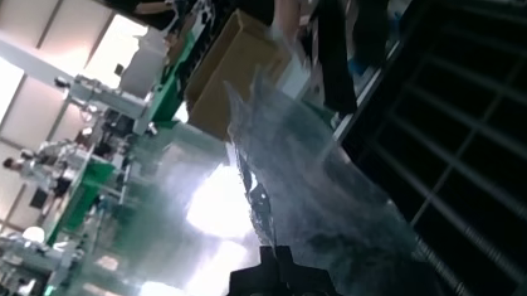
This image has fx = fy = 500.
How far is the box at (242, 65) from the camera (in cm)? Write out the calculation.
Actual size ≈ 32.9 cm
Opposite edges: (201, 129), (267, 28)
Size in pixels = √((267 − 201)² + (129 − 28)²) = 121 px
Depth = focal length × actual size ÷ size in pixels = 500 × 32.9 ÷ 121 = 136.0 cm
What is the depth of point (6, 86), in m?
7.136
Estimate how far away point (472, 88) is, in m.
0.488
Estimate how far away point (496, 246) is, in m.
0.378
